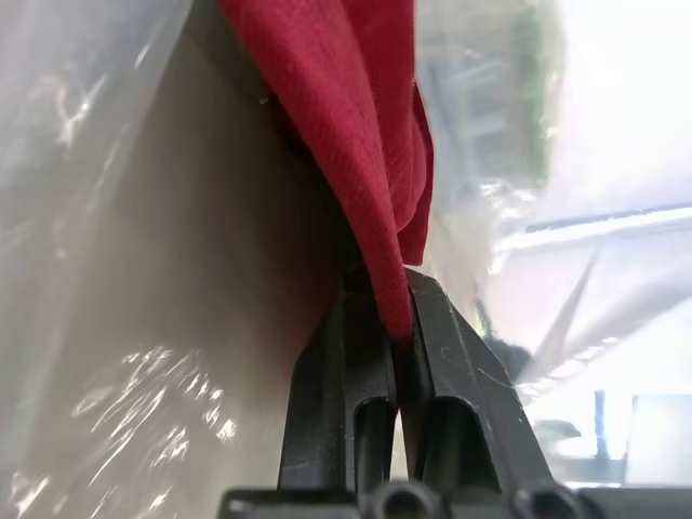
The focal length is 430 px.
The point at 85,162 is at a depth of 8.6 centimetres.
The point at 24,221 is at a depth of 7.7 centimetres.
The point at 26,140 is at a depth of 7.7 centimetres.
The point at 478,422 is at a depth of 5.9 centimetres.
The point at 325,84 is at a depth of 6.1 centimetres.
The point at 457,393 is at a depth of 6.1 centimetres.
